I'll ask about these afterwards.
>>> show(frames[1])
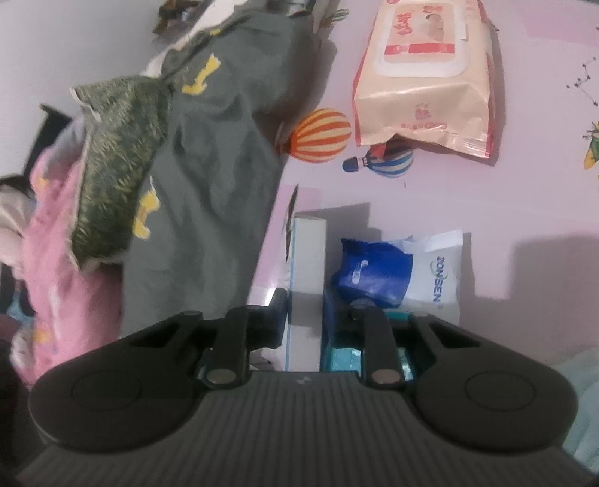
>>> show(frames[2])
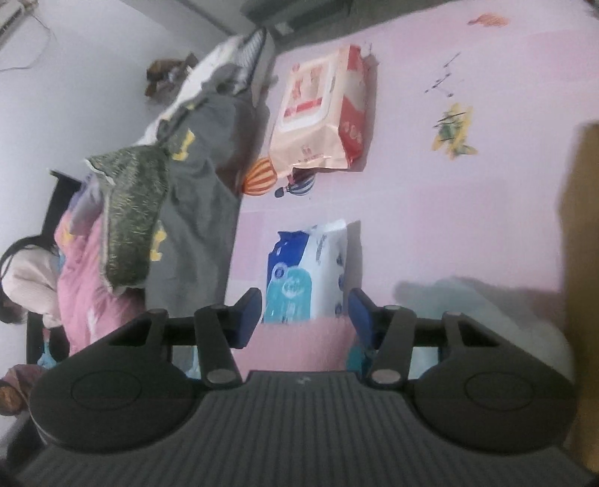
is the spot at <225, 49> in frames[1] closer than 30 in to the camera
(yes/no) Yes
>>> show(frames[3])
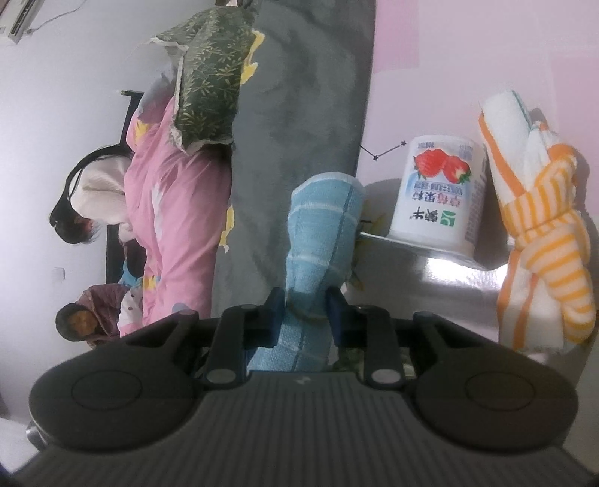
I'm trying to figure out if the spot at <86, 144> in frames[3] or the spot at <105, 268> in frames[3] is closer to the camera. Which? It looks like the spot at <86, 144> in frames[3] is nearer.
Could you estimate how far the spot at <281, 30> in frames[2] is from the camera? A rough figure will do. Depth: 59 in.
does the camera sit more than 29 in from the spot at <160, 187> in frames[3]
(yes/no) No
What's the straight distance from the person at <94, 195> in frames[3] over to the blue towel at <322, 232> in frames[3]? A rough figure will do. About 48 in, straight-line.
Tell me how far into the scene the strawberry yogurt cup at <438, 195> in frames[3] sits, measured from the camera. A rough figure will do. Around 5 in.
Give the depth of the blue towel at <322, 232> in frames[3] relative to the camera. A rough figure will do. It's 5 in away.
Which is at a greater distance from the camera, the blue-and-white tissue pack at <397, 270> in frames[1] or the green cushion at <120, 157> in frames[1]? The green cushion is further.
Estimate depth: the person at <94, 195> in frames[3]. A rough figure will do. Estimated at 37 in.
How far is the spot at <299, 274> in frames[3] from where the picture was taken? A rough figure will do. 5 in, roughly.
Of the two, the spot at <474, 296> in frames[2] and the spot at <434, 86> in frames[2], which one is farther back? I'd go with the spot at <434, 86> in frames[2].
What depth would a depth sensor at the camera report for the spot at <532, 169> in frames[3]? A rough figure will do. Estimated at 4 in.
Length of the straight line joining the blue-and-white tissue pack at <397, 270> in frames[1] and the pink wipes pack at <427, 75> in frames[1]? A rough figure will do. They're about 5 in apart.
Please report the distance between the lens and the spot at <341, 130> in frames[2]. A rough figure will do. About 11 in from the camera.
